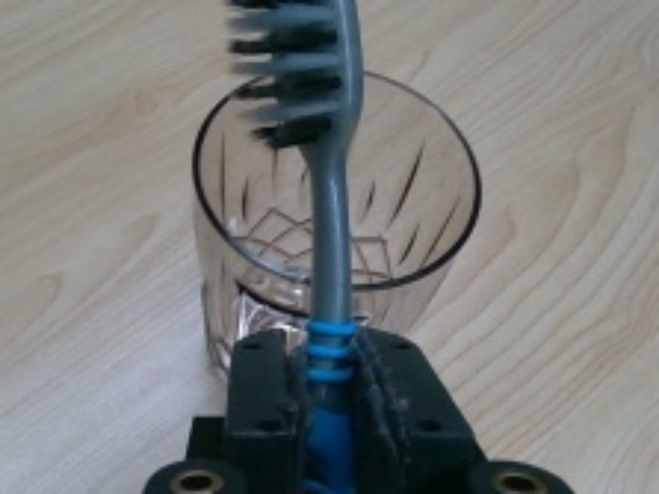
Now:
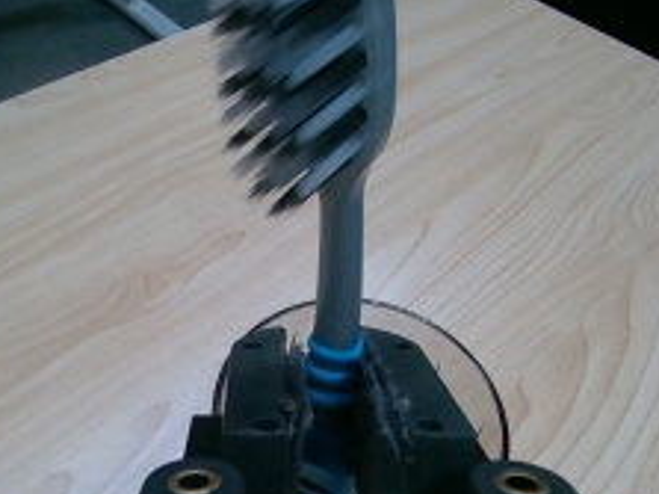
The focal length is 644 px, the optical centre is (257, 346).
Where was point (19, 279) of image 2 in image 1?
[7, 94]
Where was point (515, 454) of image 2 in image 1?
[498, 272]
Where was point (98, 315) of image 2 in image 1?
[89, 130]
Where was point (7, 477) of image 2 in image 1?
[0, 277]
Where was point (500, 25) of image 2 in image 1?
out of view
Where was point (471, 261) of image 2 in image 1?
[469, 91]
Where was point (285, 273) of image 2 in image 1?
hidden
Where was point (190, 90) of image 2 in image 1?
out of view
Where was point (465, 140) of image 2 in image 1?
out of view
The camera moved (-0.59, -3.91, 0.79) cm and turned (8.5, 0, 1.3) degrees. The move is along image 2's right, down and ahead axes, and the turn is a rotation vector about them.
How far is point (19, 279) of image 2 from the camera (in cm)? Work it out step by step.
Match in image 1: (7, 94)
Lens distortion: small
Without the rotation = (7, 94) rotated by (-8.5, 0, -1.3) degrees = (14, 204)
Disparity in y = 204 - 279 = -75 px
Pixels from centre = 204 - 346 = -142 px
Depth = (focal length * move down - pixels from centre * move ahead) / disparity = (644 * (-3.91) - (-142) * 0.79) / (-75) = (-2518.04 - (-112.18)) / (-75) = -2405.86 / (-75) = 32.1 cm
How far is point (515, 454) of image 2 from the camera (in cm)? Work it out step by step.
Match in image 1: (498, 272)
Lens distortion: small
Without the rotation = (498, 272) rotated by (-8.5, 0, -1.3) degrees = (496, 362)
Disparity in y = 362 - 454 = -92 px
Pixels from centre = 362 - 346 = 16 px
Depth = (focal length * move down - pixels from centre * move ahead) / disparity = (644 * (-3.91) - 16 * 0.79) / (-92) = (-2518.04 - 12.64) / (-92) = -2530.68 / (-92) = 27.5 cm
